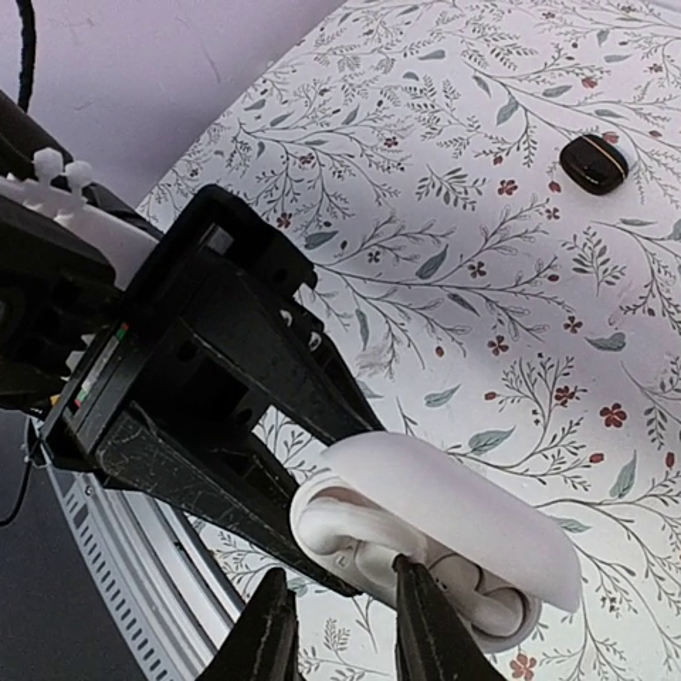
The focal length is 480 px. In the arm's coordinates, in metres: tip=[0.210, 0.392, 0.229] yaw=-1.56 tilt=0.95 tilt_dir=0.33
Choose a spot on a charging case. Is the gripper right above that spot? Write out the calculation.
Charging case: pixel (395, 474)
Where the gripper would land: (487, 552)
Offset right in the picture: about 0.015 m (measured in the arm's xy plane; from this camera angle, the point appears left of the landing spot)
Offset up in the picture: about 0.022 m
Picture right, in the arm's axes = (cos(yaw), sin(yaw)) = (cos(-1.56), sin(-1.56)) = (0.011, -1.000)
Picture up, in the arm's axes = (-sin(yaw), cos(yaw)) = (1.000, 0.011)
Move = offset right * picture right + offset up * picture up = 0.015 * (0.011, -1.000) + 0.022 * (1.000, 0.011) = (0.022, -0.015) m
Target = tip + move = (0.210, 0.392) + (0.022, -0.015) = (0.232, 0.377) m
Distance to move = sqrt(0.022^2 + (-0.015)^2) = 0.027 m
Lined up (within 0.02 m)? 0.027 >= 0.02, so no
